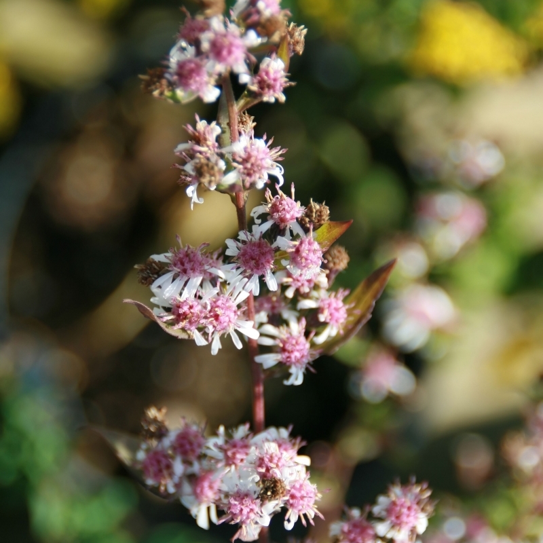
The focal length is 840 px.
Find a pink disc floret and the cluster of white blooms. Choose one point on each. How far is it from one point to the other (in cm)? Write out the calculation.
Pink disc floret: at (256, 256), depth ≈ 13.8 cm
Cluster of white blooms: at (233, 280), depth ≈ 14.0 cm
Difference across the image ≈ 0.6 cm
Depth difference = 14.0 − 13.8 = 0.2 cm
Total distance = √(difference across the image² + depth difference²) = √(0.6² + 0.2²) = 0.6 cm
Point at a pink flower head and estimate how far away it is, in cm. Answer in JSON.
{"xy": [228, 316], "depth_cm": 14.3}
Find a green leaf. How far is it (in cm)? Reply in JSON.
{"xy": [360, 306], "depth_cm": 15.5}
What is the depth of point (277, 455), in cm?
14.7
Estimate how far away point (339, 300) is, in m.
0.156
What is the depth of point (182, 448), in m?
0.157
